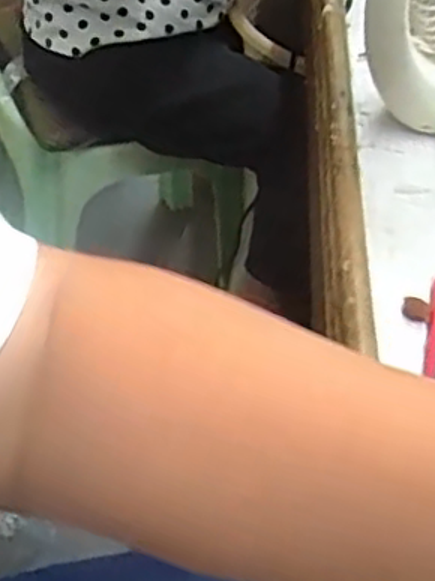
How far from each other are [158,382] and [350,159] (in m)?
0.36

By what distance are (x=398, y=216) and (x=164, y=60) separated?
0.44m

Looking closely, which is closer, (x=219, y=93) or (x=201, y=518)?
(x=201, y=518)

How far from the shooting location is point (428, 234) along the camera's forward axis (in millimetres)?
559

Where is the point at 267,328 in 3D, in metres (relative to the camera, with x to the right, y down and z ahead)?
(0.016, 0.012, 0.285)

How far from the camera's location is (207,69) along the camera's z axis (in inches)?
35.66

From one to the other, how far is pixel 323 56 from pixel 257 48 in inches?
11.54

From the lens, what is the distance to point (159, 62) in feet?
3.02

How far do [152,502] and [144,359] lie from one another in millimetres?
43

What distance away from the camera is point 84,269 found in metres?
0.32

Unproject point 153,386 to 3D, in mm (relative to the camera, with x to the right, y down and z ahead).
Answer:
(-20, 30, 278)

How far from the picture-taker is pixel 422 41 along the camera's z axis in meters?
0.58

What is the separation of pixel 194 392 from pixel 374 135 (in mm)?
398

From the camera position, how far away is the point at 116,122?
97.0 centimetres

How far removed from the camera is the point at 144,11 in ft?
2.99

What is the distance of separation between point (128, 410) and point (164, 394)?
0.01 meters

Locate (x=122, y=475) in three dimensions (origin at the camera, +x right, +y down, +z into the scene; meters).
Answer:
(-0.030, 0.057, 0.279)

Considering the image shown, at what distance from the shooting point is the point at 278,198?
0.94m

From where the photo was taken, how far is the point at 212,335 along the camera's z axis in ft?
0.94
